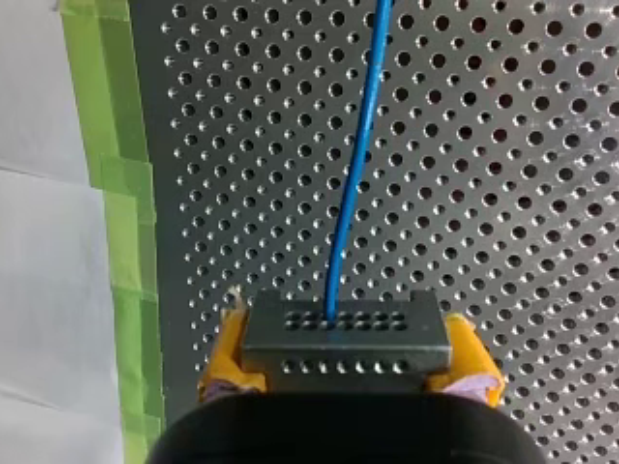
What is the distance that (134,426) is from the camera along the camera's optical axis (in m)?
0.532

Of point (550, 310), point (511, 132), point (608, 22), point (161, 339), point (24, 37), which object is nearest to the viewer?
point (608, 22)

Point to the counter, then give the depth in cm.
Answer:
(552,194), 34.7 cm

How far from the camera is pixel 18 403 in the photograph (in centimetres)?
58.2

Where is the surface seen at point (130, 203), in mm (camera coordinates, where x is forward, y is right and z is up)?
(436, -131, 20)

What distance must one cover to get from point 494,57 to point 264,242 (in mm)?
196

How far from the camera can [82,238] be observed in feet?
1.525

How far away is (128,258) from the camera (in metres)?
0.457

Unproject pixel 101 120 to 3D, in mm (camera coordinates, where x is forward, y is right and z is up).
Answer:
(415, -144, 77)

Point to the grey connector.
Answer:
(347, 335)

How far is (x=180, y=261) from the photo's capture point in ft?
1.456

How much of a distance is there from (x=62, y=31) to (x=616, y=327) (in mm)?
410

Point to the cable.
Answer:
(356, 165)

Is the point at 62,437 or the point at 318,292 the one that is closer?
the point at 318,292

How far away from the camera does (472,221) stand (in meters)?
0.368

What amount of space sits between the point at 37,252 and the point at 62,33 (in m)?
0.182

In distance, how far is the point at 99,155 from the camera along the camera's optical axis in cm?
42.7

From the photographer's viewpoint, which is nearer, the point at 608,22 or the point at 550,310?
the point at 608,22

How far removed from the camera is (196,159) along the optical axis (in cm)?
40.5

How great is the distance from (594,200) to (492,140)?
7.1cm
